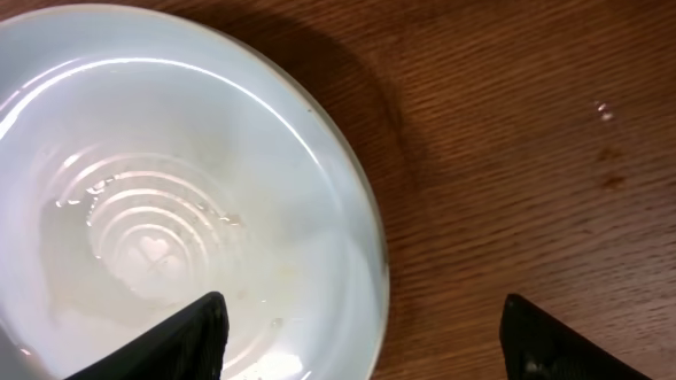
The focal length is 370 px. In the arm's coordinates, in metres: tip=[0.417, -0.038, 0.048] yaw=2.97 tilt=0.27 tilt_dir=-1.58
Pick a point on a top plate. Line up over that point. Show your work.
Top plate: at (172, 176)
Going straight down, the gripper lands at: (368, 256)
Error right in the picture ≈ -0.078 m
Error up in the picture ≈ 0.025 m
Picture right, in the arm's axes = (cos(yaw), sin(yaw)) = (cos(2.97), sin(2.97)) = (-0.985, 0.171)
Picture up, in the arm's axes = (-sin(yaw), cos(yaw)) = (-0.171, -0.985)
Move = error right · picture right + error up · picture up = -0.078 · (-0.985, 0.171) + 0.025 · (-0.171, -0.985) = (0.073, -0.038) m
Goal = tip + move = (0.417, -0.038) + (0.073, -0.038) = (0.490, -0.076) m
Distance to move = √(0.073² + (-0.038)²) = 0.082 m
Already lined up (within 0.02 m)? 0.082 ≥ 0.02, so no
